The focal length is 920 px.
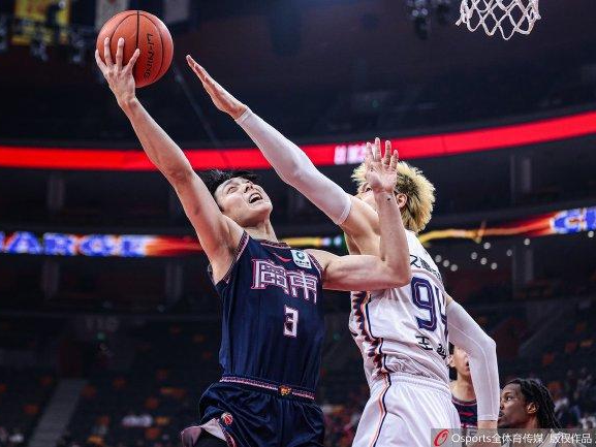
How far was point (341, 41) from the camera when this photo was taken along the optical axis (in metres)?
29.1

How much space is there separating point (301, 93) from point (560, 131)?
9.50 metres

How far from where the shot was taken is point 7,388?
89.4 ft

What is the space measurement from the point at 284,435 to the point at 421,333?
85 centimetres

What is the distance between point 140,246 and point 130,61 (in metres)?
24.9

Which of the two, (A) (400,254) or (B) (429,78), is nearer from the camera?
(A) (400,254)

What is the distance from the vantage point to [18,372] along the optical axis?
92.6ft

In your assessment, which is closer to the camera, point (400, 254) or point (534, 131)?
point (400, 254)

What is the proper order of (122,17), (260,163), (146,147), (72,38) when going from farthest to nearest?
(260,163), (72,38), (122,17), (146,147)

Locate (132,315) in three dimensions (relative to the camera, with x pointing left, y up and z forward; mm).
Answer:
(5017, -2791, 28037)

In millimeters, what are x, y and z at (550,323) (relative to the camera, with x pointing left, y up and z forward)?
(-6746, -2682, 24639)

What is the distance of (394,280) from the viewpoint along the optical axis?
13.3 ft

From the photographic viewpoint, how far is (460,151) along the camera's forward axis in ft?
83.1

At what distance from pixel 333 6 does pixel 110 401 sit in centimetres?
1335

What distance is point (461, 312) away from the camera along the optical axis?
476 centimetres

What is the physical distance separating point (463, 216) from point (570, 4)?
681cm

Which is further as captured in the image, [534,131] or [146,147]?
[534,131]

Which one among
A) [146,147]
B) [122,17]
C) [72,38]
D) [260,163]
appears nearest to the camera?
[146,147]

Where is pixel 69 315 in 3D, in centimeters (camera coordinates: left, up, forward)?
(697, -281, 2822)

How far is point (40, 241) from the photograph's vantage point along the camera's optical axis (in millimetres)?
28261

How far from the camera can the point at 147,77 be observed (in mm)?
4337

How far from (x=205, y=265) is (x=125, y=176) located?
12.7ft

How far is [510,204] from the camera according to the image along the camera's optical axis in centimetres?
2566
